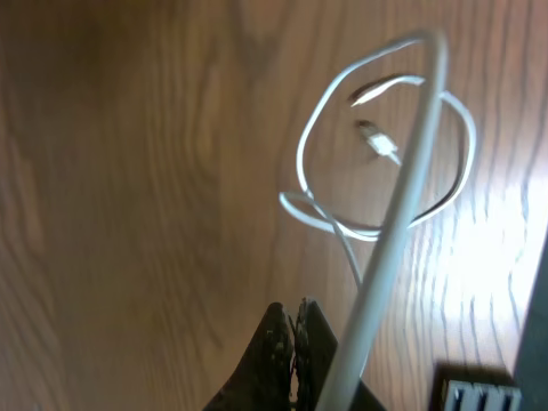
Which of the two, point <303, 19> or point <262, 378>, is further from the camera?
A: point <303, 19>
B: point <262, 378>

A: point <303, 19>

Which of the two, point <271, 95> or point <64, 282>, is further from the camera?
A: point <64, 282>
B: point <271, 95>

A: point <64, 282>

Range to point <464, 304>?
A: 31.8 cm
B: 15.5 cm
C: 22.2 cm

A: 31.8 cm

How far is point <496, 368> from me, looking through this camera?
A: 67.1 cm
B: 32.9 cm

B: 32.9 cm

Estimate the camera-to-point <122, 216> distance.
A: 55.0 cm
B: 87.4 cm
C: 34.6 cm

C: 34.6 cm

